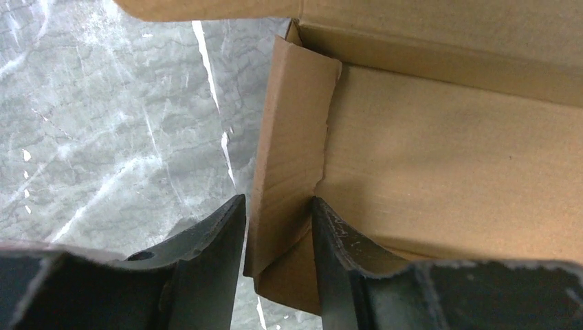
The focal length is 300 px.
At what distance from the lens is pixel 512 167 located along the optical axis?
0.544ft

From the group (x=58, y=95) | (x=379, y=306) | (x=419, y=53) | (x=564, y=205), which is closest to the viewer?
(x=379, y=306)

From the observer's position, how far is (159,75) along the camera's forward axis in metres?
0.14

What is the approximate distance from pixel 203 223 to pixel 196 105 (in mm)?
69

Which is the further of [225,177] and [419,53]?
[225,177]

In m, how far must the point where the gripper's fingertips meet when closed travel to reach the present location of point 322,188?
0.04

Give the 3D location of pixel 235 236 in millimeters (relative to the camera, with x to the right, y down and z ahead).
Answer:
(-21, 27, 115)

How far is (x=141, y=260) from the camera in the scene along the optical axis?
7.0 cm

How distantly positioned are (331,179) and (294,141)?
1.91 inches

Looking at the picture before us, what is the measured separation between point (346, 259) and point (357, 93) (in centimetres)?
10.8

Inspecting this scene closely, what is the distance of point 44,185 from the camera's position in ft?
0.51

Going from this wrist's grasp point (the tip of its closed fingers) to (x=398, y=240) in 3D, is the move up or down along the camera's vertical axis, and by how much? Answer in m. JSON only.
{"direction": "down", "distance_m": 0.028}

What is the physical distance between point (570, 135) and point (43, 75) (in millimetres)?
271

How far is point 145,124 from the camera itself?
14.9cm

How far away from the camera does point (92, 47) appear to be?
139 mm

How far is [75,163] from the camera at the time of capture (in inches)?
6.00

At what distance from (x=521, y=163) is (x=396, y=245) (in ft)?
0.28

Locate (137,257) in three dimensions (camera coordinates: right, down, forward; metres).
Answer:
(-0.039, 0.023, 0.075)

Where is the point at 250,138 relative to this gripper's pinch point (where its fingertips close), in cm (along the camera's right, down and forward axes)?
(-1.5, -3.2, 0.4)

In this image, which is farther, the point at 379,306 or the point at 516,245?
the point at 516,245

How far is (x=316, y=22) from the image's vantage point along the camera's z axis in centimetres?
11.6

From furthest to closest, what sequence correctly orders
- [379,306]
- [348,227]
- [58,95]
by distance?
[58,95]
[348,227]
[379,306]

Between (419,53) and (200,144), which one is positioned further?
(200,144)

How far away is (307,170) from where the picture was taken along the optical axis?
156 mm

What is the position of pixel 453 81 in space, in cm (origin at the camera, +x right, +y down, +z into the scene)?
(8.3, -4.4, 15.0)

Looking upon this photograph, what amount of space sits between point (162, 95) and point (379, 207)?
0.14 meters

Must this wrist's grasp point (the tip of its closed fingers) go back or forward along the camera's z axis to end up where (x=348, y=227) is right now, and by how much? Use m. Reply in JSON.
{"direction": "back", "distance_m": 0.047}
